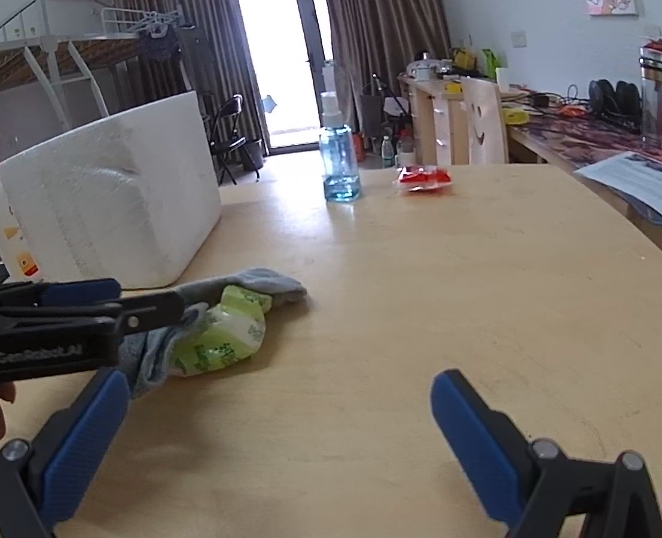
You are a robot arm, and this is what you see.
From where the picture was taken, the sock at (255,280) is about 232mm away.
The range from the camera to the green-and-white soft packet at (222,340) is 205mm.
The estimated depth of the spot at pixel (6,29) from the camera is 1519mm.
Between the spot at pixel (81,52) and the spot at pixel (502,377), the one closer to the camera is the spot at pixel (502,377).
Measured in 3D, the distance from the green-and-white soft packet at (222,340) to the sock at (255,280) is 46mm.
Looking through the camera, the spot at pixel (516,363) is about 195mm away.
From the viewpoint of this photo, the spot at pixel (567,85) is 1195mm away.
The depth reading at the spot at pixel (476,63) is 2300mm.
